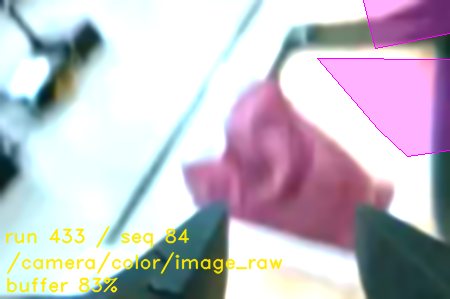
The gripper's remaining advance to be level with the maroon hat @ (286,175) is 272 millimeters.
